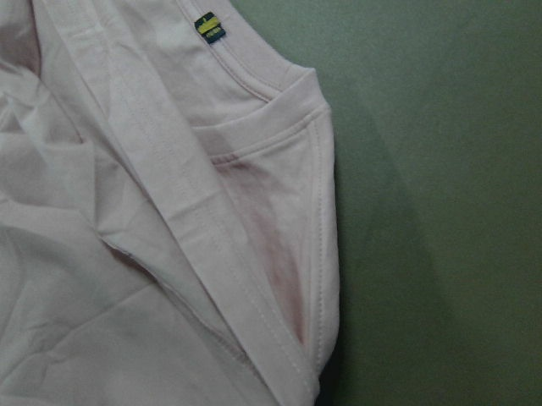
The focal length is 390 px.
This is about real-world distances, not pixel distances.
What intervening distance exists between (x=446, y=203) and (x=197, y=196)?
12.1 centimetres

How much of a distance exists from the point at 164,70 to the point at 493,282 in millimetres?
198

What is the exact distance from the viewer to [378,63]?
197 mm

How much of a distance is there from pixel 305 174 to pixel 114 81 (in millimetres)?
119

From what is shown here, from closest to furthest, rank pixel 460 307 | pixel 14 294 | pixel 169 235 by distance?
1. pixel 460 307
2. pixel 169 235
3. pixel 14 294

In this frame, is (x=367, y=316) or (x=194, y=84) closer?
(x=367, y=316)

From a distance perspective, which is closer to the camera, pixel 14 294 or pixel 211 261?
pixel 211 261

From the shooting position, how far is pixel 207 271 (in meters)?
0.188

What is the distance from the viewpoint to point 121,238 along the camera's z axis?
0.686ft

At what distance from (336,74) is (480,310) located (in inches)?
5.20

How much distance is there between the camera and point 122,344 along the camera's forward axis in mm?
213

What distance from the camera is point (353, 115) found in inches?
7.73

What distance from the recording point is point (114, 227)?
0.695 ft

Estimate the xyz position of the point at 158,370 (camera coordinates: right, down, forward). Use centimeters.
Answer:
(-5.9, 8.9, 20.5)

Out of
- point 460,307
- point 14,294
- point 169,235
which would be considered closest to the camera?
point 460,307

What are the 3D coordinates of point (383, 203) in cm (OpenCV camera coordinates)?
(5.4, 0.1, 19.0)

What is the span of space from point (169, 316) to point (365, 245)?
0.356ft

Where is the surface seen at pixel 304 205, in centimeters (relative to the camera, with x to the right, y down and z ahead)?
(1.6, 0.2, 19.7)

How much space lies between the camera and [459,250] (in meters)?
0.182

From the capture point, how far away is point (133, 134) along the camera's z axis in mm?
210

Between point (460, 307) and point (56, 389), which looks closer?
point (460, 307)

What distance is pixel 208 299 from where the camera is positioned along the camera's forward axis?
7.60 inches

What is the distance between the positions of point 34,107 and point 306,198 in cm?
17.5
